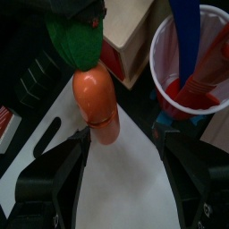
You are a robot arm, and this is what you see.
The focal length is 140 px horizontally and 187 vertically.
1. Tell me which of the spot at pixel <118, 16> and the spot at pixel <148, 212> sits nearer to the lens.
The spot at pixel <118, 16>.
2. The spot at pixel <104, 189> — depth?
249mm.
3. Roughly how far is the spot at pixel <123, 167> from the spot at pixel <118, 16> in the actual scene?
179mm.
